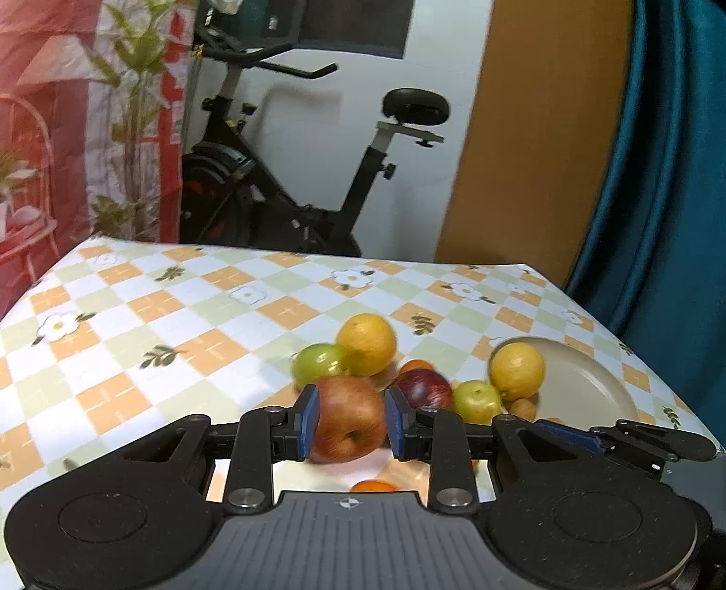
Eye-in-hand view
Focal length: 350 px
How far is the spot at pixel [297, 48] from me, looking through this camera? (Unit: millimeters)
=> Its depth is about 1149 mm.
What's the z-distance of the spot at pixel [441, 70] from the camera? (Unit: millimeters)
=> Close to 1086 mm.
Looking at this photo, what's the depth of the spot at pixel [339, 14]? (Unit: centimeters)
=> The depth is 113.8 cm.
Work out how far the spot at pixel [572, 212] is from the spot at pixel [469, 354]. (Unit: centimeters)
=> Estimated: 48.3 cm.
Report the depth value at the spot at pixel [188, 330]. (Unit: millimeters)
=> About 332 mm from the camera.
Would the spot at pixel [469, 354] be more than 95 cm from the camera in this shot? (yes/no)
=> No.
